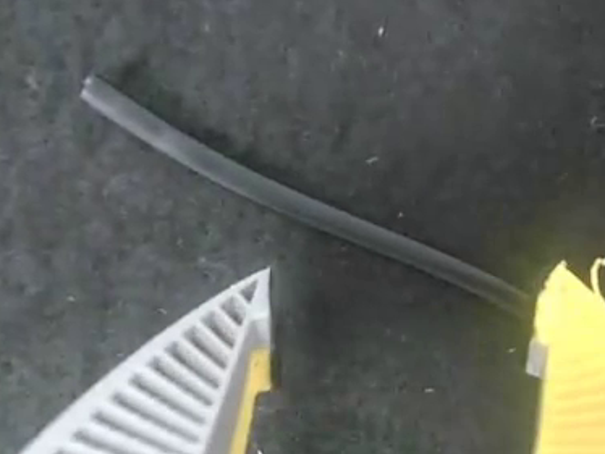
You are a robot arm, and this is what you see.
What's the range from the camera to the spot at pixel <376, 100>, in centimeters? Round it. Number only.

13

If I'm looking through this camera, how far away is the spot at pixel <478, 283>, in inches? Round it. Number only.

5

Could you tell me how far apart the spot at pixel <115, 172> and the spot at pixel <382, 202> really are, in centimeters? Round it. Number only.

5

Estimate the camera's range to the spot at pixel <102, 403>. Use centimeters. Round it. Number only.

10

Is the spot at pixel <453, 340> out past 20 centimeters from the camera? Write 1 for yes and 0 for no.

0

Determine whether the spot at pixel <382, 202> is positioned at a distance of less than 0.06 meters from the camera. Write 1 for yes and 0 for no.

0

